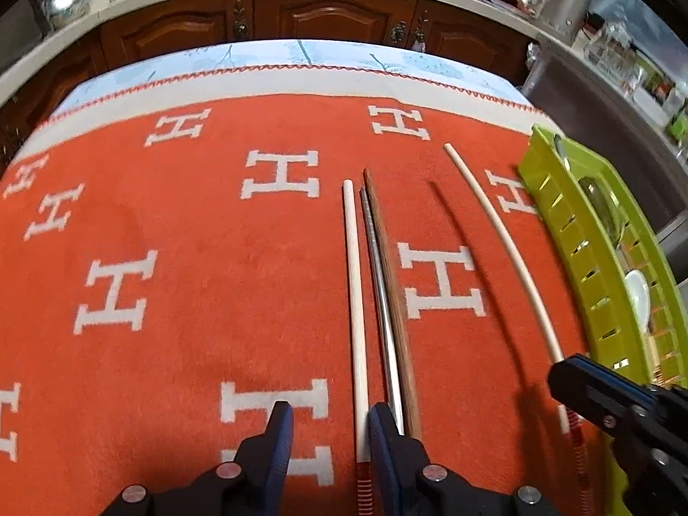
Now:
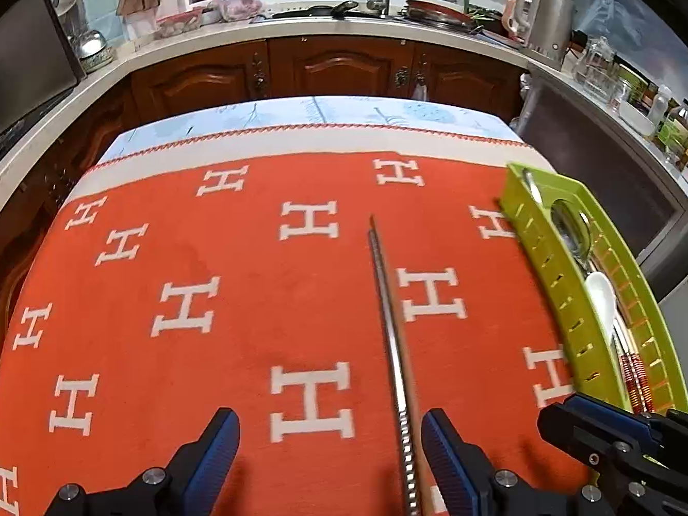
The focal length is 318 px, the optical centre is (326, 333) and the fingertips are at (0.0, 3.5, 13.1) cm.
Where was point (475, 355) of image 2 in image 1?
[496, 369]
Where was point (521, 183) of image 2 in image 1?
[552, 151]
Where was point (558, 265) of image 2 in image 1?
[592, 255]
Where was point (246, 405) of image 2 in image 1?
[186, 436]
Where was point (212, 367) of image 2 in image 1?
[142, 380]
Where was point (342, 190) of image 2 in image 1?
[327, 138]
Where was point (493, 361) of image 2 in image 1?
[517, 376]
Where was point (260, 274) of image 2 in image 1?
[211, 245]
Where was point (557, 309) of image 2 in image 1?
[586, 309]
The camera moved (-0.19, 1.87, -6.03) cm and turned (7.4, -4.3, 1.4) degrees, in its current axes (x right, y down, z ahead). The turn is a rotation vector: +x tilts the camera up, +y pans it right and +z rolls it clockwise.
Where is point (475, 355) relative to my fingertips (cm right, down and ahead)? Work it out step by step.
In image 1: (496, 369)
Lens distortion: noticeable, but triangulation still works here
With the camera's turn undone = (496, 369) rotated by (-7.4, 4.3, -1.4) degrees = (534, 409)
Disparity in x = 534 − 475 = 59 px
Pixels from centre = 534 − 326 = 208 px
Depth = (focal length × move right − pixels from centre × move ahead) / disparity = (318 × (-0.19) − 208 × (-6.03)) / 59 = (-60.42 − (-1254.24)) / 59 = 1193.82 / 59 = 20.2 cm
Right of the camera ≈ 10.3 cm
Down from the camera ≈ 1.5 cm
From the fingertips = (right, down, depth) − fingertips = (10.3, 1.5, 20.2) − (0.0, 3.5, 13.1) = (10.3, -2.0, 7.1) cm
Between the fingers? no
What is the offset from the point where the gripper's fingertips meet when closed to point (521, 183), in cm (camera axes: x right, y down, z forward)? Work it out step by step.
In image 1: (552, 151)
Lens distortion: too large to triangulate
Estimated depth ≈ 22.3 cm
Right of the camera ≈ 17.6 cm
Down from the camera ≈ -13.5 cm
From the fingertips = (right, down, depth) − fingertips = (17.6, -13.5, 22.3) − (0.0, 3.5, 13.1) = (17.6, -17.0, 9.2) cm
Between the fingers? no
